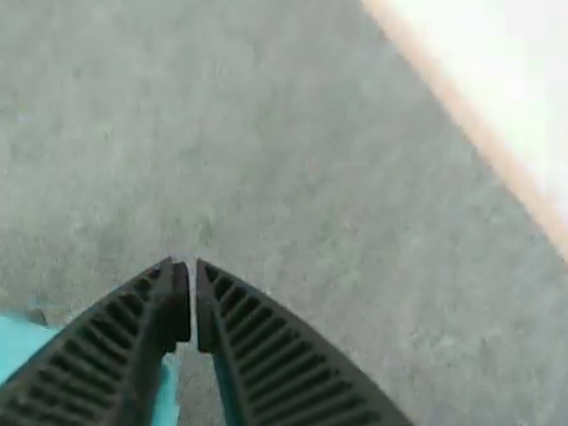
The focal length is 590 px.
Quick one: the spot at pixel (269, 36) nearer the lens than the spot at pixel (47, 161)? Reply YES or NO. NO
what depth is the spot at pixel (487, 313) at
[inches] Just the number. 12.1
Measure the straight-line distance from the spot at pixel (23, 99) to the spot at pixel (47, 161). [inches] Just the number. 1.4
